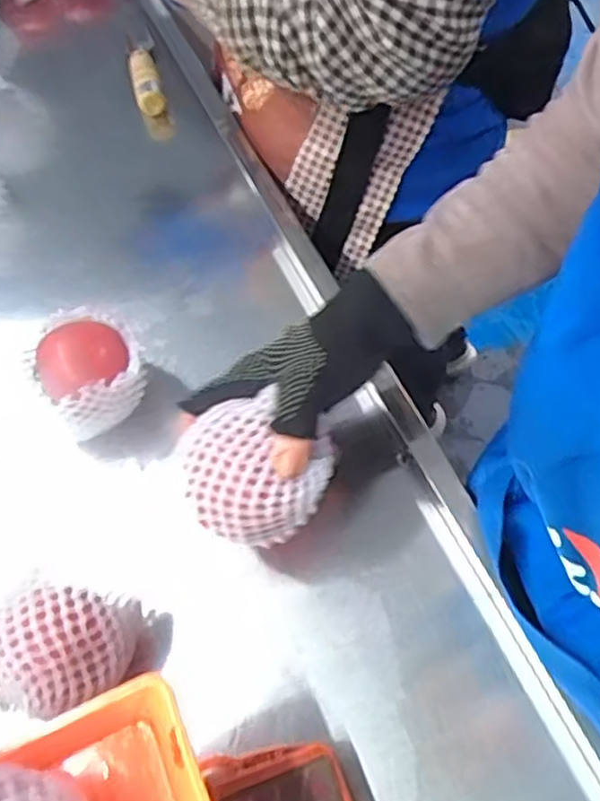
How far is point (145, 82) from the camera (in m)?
0.679
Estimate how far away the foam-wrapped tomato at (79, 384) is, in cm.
50.4
